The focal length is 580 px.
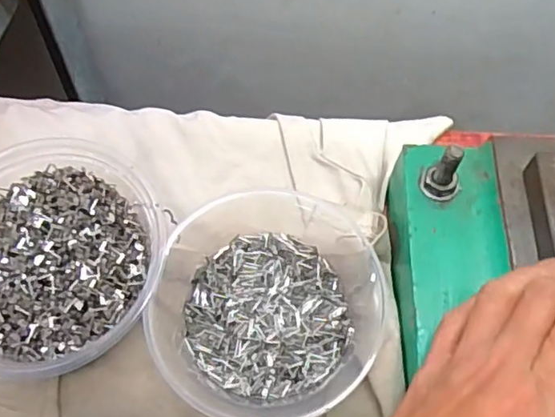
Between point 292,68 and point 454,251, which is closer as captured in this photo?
point 454,251

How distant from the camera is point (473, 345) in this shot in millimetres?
254

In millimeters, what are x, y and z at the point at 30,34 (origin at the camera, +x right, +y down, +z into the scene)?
(-252, -177, 567)

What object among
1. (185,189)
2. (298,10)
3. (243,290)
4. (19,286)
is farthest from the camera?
(298,10)

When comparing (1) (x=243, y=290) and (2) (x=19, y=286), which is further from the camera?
(1) (x=243, y=290)

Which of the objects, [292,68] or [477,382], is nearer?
[477,382]

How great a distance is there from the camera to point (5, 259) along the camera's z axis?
1.010ft

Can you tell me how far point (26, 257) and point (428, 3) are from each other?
392mm

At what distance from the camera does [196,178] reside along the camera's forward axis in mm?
393

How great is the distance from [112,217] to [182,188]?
0.065 meters

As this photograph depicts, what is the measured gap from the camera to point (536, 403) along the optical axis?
21.6 cm

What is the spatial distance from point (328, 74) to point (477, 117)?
164 millimetres

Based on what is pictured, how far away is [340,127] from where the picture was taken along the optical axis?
41.6 cm

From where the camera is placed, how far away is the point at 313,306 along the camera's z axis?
32.7 centimetres

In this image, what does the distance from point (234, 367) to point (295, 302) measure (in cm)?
4.8

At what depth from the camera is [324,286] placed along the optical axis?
337mm

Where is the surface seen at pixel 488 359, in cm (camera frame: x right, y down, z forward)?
(8.2, 5.9, 24.1)

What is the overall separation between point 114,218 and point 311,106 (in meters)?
0.374

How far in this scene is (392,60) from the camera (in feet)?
1.892

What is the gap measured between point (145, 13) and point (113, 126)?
214 millimetres

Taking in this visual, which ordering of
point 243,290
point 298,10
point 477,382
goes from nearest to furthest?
point 477,382 → point 243,290 → point 298,10

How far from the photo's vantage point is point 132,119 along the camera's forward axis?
1.347 feet

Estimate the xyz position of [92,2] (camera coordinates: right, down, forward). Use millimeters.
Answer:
(-186, -208, 564)
